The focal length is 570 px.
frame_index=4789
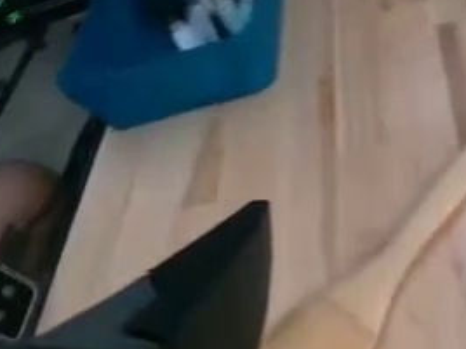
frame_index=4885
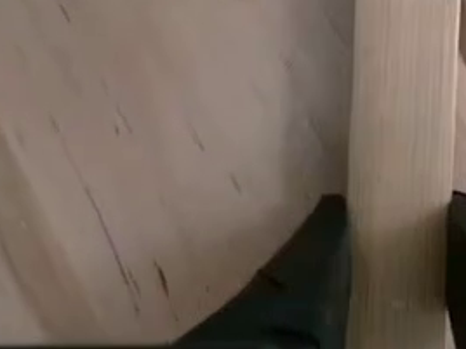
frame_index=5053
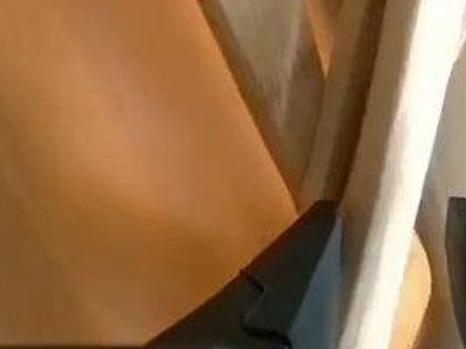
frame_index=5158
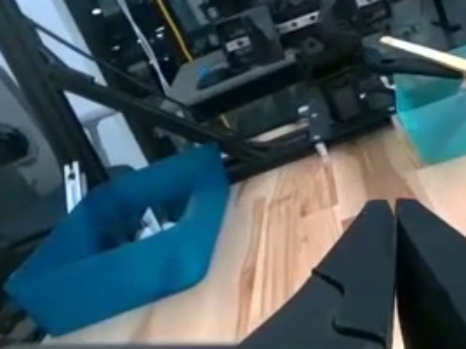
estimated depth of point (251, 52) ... 23.6 inches
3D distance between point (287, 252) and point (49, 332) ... 9.8 inches
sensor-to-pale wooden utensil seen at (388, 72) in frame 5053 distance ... 3.6 inches
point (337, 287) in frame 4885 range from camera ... 3.1 inches
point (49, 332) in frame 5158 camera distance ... 24.1 inches
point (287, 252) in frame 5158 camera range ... 21.7 inches
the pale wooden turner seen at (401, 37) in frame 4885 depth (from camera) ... 3.5 inches
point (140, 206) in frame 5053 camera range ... 5.7 inches
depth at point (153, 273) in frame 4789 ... 3.1 inches
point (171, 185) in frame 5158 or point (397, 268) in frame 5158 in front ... point (397, 268) in frame 5158
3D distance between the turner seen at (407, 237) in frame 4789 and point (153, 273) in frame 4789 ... 11.0 inches
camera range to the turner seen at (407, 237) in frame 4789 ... 13.1 inches
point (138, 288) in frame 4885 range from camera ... 3.8 inches
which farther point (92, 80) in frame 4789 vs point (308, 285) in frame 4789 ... point (92, 80) in frame 4789
